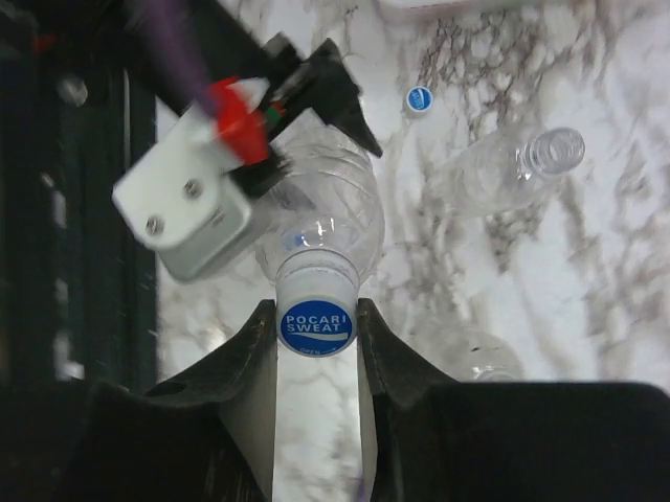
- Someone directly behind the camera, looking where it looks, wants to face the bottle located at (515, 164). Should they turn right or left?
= right
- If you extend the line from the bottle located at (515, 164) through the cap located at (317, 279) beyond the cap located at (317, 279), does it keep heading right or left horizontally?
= left
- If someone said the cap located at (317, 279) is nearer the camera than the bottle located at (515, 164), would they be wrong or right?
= right
